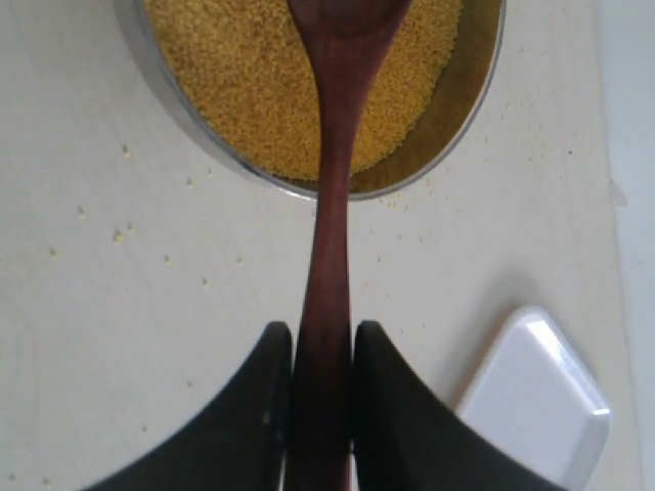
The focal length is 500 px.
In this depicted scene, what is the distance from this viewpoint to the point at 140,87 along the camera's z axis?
0.184 meters

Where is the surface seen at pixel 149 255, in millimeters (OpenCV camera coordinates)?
(-67, 12, 193)

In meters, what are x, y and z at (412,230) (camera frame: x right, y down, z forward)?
(0.047, 0.004, 0.273)

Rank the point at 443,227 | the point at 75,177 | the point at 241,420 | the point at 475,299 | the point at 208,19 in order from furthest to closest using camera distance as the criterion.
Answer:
the point at 475,299
the point at 443,227
the point at 75,177
the point at 208,19
the point at 241,420

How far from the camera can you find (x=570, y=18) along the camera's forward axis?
332 millimetres

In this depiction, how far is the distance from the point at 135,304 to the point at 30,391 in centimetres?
4.4

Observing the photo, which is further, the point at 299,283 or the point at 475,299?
the point at 475,299

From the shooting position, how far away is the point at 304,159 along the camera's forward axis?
0.175 meters

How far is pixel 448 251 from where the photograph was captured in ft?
0.956

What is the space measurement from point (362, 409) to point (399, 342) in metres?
0.189

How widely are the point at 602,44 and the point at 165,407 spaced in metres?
0.354

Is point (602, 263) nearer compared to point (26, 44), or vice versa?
point (26, 44)

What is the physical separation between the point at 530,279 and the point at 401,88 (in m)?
0.203

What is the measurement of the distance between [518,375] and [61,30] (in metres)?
0.326

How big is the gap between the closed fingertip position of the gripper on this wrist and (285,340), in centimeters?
2.0

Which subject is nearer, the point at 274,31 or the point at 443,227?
the point at 274,31

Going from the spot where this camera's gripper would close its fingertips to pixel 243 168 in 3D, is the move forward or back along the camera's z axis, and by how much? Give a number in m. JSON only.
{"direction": "forward", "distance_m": 0.020}

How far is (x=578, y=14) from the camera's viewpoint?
13.24 inches

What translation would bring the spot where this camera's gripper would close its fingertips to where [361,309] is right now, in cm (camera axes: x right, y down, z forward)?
(1.9, 1.2, 13.8)

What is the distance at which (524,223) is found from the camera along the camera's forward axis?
330mm

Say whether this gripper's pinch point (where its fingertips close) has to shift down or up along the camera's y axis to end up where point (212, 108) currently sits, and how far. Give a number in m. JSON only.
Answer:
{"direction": "up", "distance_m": 0.066}

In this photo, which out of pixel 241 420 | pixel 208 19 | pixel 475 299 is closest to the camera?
pixel 241 420

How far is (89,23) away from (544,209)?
29.0 centimetres

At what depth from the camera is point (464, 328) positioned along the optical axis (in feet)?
1.010

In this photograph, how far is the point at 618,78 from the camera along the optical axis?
1.151 ft

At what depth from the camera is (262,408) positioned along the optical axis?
0.260ft

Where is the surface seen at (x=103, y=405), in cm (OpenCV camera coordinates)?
(-8.3, 6.8, 19.0)
